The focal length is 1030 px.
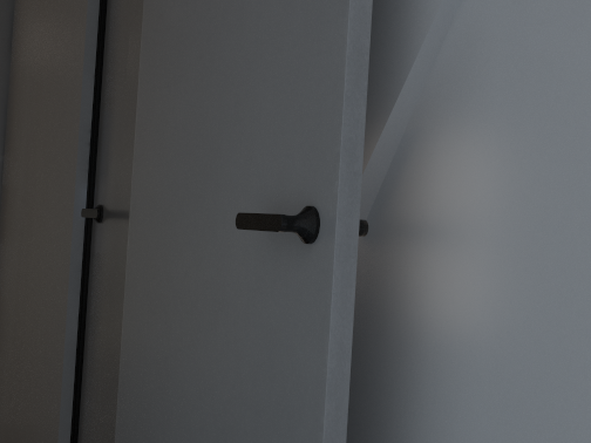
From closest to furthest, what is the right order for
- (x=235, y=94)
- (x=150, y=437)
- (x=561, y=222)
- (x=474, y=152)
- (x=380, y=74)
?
1. (x=561, y=222)
2. (x=474, y=152)
3. (x=380, y=74)
4. (x=235, y=94)
5. (x=150, y=437)

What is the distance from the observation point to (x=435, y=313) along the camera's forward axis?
1.62 metres

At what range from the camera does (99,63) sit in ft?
11.4

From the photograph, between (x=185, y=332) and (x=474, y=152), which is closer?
(x=474, y=152)

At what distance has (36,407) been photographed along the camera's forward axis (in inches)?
147

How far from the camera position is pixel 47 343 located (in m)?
3.66

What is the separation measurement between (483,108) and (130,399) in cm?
115

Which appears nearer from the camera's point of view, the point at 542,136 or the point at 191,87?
the point at 542,136

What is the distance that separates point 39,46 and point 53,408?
1.36 m

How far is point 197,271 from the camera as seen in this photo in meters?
2.02

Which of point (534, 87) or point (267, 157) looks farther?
point (267, 157)

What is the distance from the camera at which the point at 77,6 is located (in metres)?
3.58

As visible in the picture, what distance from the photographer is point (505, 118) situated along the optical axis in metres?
1.48

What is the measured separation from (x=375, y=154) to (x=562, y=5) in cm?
46

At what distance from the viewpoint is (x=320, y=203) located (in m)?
1.60

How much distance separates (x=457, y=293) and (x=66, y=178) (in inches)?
88.8

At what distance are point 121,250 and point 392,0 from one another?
170 centimetres

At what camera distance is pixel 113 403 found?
3177 mm

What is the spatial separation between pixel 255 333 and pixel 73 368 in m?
1.84

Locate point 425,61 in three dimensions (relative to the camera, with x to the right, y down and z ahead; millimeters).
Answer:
(208, -258, 1649)

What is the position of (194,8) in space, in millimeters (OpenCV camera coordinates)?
(-199, -428, 2120)

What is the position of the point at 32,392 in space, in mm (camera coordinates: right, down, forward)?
(-908, 596, 3799)

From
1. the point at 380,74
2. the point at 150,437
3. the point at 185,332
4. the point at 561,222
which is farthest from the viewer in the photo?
the point at 150,437
